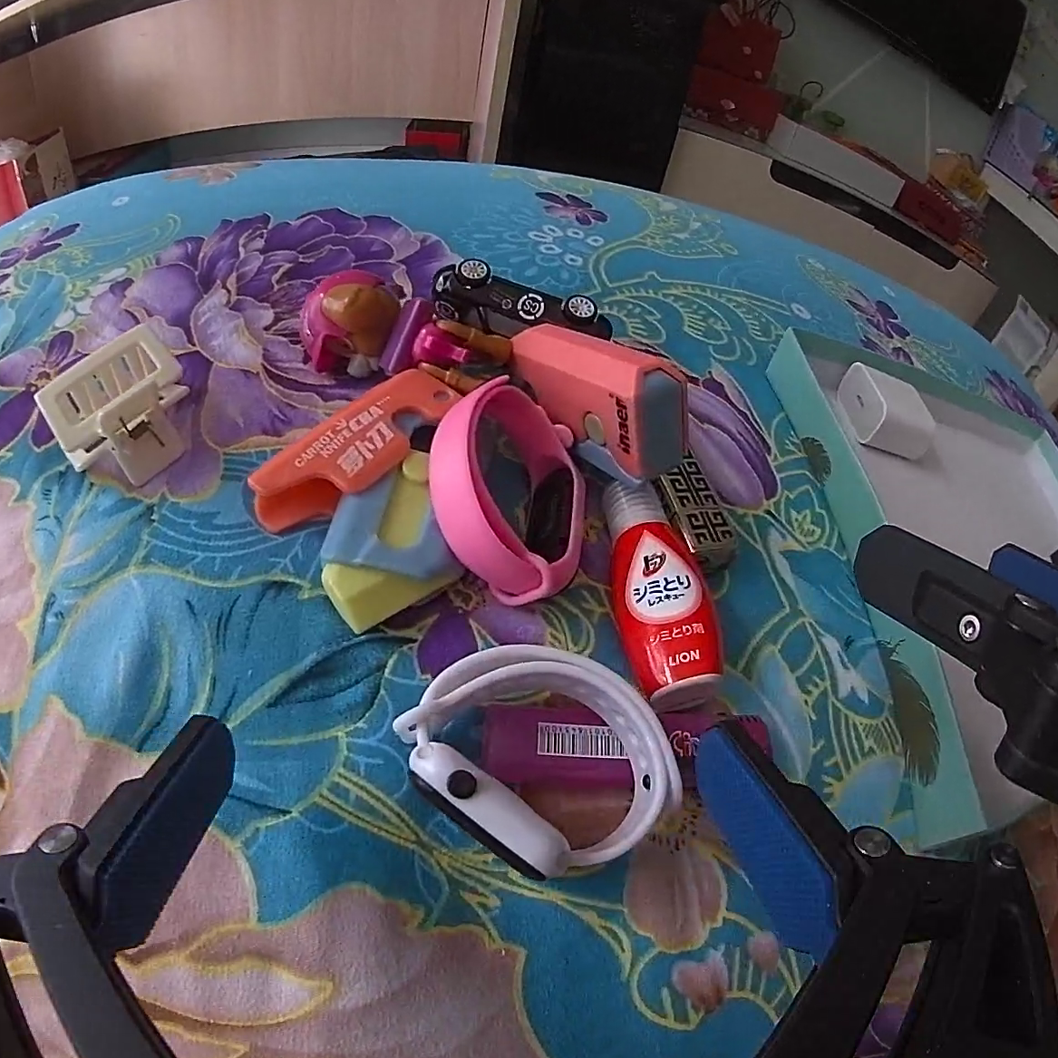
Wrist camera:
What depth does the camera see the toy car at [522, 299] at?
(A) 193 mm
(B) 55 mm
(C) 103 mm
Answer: (A) 193 mm
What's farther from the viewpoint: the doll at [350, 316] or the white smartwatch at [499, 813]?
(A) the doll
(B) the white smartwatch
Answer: (A) the doll
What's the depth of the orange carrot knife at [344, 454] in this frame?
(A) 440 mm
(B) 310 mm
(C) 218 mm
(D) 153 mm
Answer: (D) 153 mm
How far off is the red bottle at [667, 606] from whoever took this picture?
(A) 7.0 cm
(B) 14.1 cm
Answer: (B) 14.1 cm
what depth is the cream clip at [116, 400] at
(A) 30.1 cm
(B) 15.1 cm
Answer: (B) 15.1 cm
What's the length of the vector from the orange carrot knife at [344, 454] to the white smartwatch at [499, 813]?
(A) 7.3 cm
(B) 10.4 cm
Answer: (B) 10.4 cm
